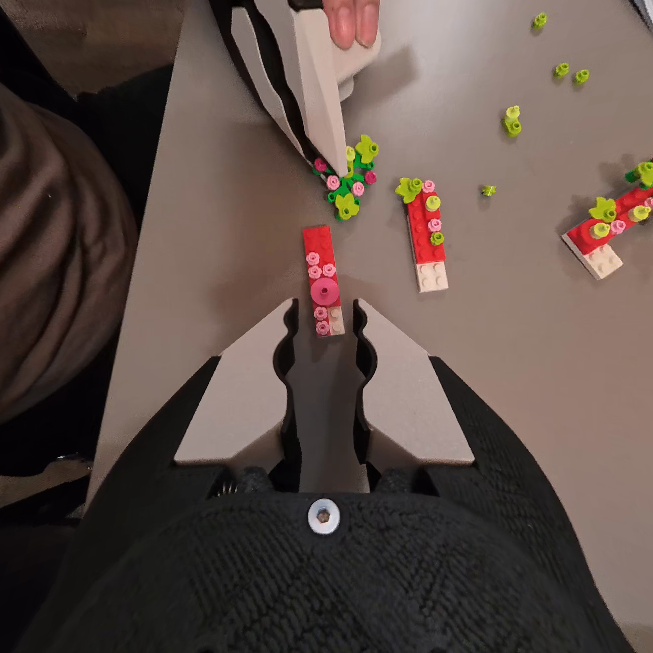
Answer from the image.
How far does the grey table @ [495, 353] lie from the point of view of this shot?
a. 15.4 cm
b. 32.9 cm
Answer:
a
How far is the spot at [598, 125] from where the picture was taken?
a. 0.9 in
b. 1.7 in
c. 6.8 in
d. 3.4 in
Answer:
c
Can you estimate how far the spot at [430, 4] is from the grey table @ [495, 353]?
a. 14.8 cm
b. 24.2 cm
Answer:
b
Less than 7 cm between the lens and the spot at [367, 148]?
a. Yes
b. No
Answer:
b
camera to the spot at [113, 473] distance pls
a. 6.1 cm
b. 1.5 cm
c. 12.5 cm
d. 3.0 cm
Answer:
a
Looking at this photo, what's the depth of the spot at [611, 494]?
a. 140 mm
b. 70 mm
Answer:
a
